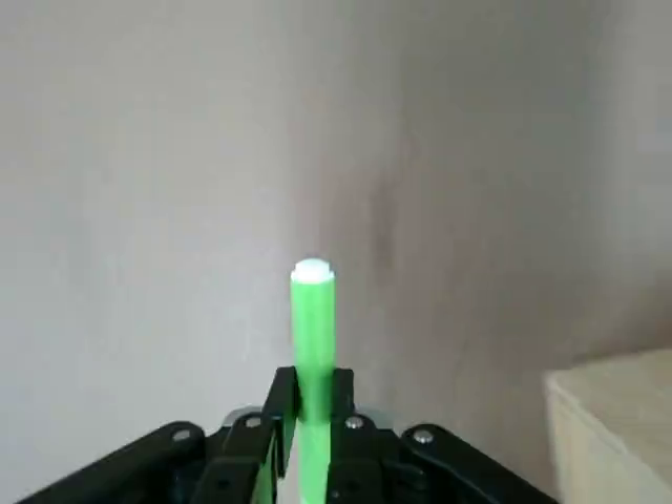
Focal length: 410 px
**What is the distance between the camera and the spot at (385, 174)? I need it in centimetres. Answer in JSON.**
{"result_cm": 31.0}

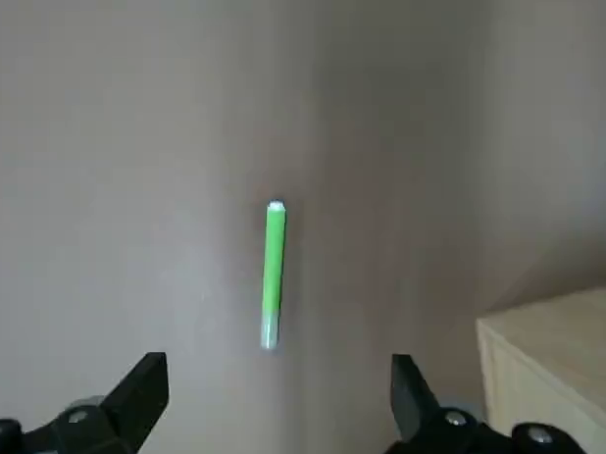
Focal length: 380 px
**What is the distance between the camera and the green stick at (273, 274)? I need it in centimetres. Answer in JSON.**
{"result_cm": 33.8}

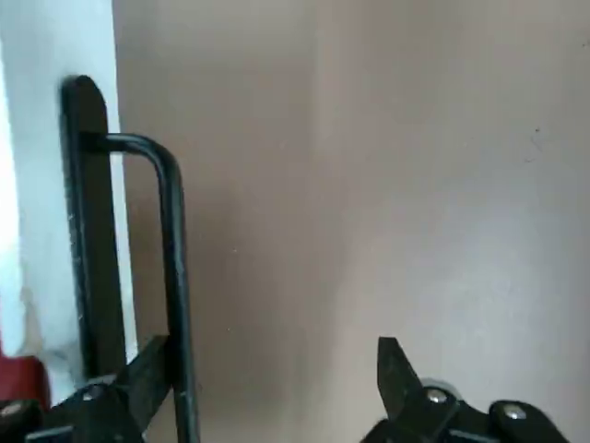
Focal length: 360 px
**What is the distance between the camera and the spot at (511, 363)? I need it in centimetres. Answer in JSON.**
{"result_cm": 31.7}

